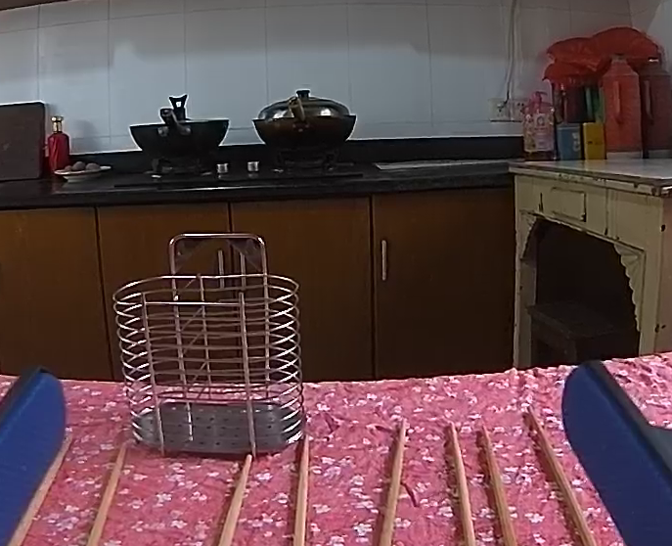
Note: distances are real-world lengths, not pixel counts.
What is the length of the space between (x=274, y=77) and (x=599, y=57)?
1.174 metres

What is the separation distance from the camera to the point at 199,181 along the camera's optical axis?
166.2 centimetres

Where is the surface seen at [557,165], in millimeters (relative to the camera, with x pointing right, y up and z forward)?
(520, 241, 1328)

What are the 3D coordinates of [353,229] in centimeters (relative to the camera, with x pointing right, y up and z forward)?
(4.7, 11.7, 161.4)

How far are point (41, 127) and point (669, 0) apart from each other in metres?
2.374

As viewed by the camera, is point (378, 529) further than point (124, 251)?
No

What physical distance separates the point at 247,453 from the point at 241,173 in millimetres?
1362

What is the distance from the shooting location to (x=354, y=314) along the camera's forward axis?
1.669 meters

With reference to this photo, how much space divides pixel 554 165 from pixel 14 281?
1502 mm

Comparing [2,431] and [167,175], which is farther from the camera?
[167,175]

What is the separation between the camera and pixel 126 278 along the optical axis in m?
1.606

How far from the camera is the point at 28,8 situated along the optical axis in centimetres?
194.4

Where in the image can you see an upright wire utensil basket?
[208, 365]

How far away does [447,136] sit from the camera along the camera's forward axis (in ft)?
7.026

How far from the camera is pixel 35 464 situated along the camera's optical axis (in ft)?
0.317

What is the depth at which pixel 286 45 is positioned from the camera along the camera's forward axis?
80.40 inches

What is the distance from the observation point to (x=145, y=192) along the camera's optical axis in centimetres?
155.6

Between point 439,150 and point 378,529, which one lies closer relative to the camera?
point 378,529
